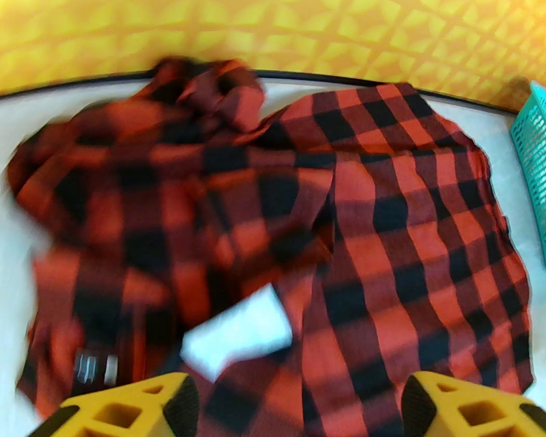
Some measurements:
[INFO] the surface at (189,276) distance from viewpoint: 27.4 cm
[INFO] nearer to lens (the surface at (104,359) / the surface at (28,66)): the surface at (104,359)
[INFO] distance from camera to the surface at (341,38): 35.7 cm
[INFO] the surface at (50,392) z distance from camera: 20.1 cm
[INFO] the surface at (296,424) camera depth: 23.3 cm
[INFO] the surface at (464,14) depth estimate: 32.3 cm
